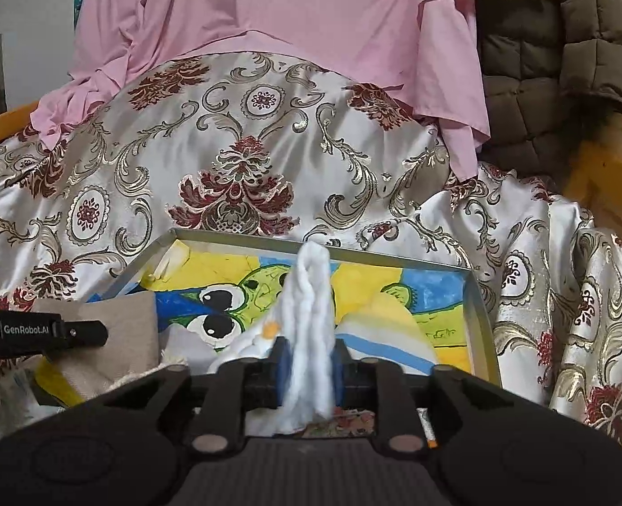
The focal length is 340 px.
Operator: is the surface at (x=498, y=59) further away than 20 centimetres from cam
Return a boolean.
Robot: true
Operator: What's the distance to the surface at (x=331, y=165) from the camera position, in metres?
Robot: 0.424 metres from the camera.
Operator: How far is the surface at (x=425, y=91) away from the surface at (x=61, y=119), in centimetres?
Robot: Roughly 73.6 centimetres in a straight line.
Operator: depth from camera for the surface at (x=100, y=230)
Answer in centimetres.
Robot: Roughly 37.6 centimetres from the viewpoint.
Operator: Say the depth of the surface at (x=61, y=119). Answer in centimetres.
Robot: Depth: 53.1 centimetres.
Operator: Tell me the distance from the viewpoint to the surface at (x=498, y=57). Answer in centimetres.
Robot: The camera is 46.5 centimetres from the surface at (x=498, y=57).
